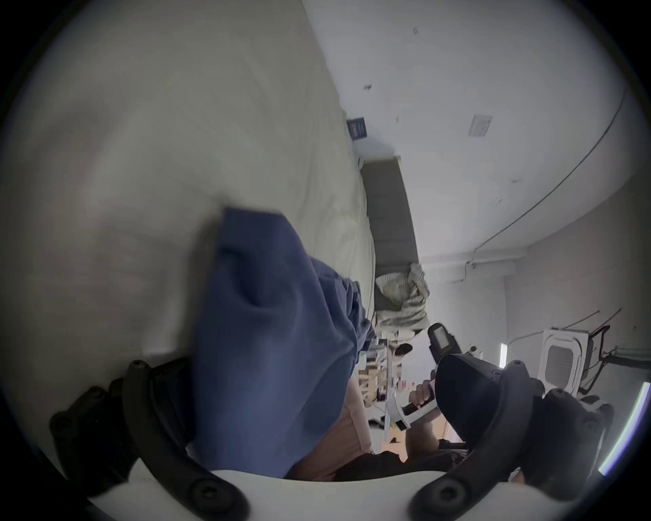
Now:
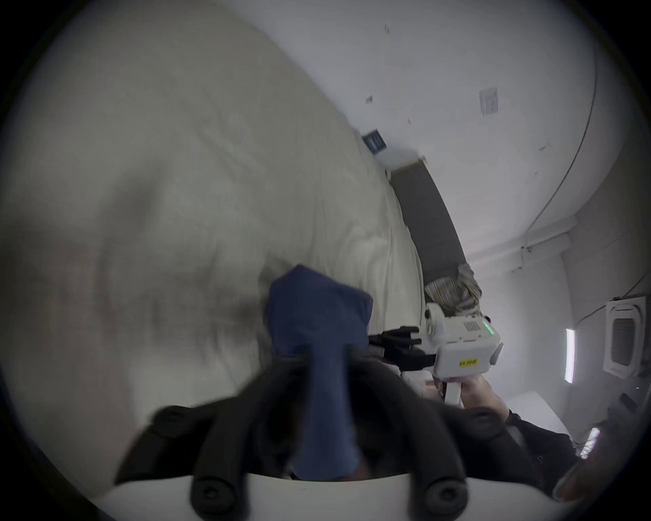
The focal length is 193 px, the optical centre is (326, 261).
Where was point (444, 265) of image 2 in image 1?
[397, 261]
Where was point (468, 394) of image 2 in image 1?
[426, 385]
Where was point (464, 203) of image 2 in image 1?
[423, 209]
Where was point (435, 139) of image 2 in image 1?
[416, 143]
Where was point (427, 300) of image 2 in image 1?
[376, 291]
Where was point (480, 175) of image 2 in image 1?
[448, 187]
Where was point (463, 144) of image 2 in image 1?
[441, 155]
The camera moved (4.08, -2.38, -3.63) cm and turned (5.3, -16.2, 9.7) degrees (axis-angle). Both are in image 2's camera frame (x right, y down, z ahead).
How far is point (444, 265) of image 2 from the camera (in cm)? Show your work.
Same point in image 1: (397, 261)
Lens distortion: too large to triangulate
Depth by eye: about 94.6 cm
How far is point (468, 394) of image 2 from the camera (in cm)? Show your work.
Same point in image 1: (426, 385)
Lens distortion: too large to triangulate
Depth by eye: about 23.1 cm
